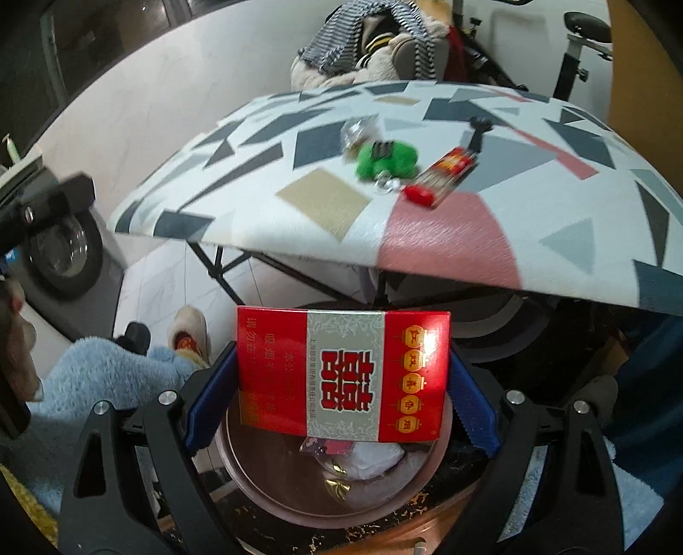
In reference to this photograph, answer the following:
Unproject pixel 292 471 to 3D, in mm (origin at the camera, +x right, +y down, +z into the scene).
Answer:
(-78, 312, 321)

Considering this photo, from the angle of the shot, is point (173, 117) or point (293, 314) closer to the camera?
point (293, 314)

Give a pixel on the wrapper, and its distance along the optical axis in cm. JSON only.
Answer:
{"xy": [359, 132], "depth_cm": 21.4}

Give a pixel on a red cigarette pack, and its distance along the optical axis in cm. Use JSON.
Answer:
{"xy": [342, 376], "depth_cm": 9.5}

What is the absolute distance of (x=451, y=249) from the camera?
139mm

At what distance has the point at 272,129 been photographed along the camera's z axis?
1.179ft

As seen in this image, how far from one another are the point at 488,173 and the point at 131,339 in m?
1.062

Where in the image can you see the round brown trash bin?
(273, 483)

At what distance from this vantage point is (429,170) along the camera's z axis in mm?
174

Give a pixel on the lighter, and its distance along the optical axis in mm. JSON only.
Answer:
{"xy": [444, 175], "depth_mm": 167}

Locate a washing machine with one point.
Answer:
(64,252)

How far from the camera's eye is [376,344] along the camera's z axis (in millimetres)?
95

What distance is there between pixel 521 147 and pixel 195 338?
2.747 feet

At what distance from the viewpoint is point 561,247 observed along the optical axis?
0.381 feet

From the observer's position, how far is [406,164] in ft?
0.571

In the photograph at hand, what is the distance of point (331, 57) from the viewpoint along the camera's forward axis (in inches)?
28.95

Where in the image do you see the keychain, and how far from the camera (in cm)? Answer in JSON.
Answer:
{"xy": [386, 160], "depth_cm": 17.7}

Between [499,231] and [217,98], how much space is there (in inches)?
49.76

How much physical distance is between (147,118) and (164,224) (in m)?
1.074

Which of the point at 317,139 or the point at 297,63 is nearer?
the point at 317,139

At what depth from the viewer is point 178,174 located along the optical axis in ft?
1.135

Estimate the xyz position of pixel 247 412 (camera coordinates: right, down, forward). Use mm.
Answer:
(-41, 60, 98)

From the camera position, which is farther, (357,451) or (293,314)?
(357,451)
